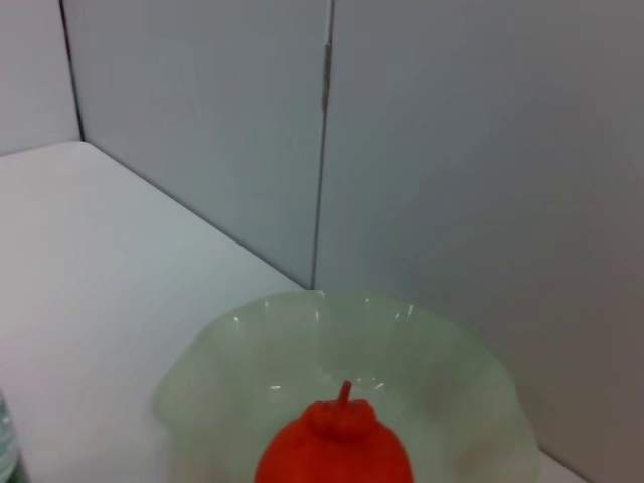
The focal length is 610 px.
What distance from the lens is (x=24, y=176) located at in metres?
0.66

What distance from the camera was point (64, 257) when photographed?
54.2cm

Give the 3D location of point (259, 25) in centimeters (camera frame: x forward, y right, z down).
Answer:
(45.2, -5.1, -16.0)

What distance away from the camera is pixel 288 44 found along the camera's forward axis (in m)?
0.44

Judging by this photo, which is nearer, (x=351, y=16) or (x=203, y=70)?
(x=351, y=16)

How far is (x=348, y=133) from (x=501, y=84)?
0.12 meters

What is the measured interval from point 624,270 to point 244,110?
31.3 centimetres

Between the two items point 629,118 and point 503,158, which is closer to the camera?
point 629,118

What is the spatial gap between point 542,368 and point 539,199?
0.11m

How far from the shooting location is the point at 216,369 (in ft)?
1.27

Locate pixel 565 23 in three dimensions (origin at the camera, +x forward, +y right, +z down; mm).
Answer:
(297, 114, -106)

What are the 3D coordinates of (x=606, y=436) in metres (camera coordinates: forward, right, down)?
(0.365, 0.164, 0.115)

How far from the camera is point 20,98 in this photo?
2.247 ft

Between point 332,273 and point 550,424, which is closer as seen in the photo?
point 550,424

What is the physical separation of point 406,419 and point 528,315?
0.11m

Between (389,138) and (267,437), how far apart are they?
8.20 inches

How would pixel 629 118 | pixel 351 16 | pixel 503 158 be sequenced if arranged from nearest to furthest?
pixel 629 118, pixel 503 158, pixel 351 16

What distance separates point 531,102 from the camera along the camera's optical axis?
12.73 inches

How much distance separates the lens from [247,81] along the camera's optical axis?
486 millimetres

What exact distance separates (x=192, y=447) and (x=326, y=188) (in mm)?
212

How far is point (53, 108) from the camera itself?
0.71 metres

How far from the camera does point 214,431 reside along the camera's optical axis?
366 mm

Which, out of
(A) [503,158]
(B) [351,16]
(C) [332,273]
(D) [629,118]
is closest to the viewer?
(D) [629,118]
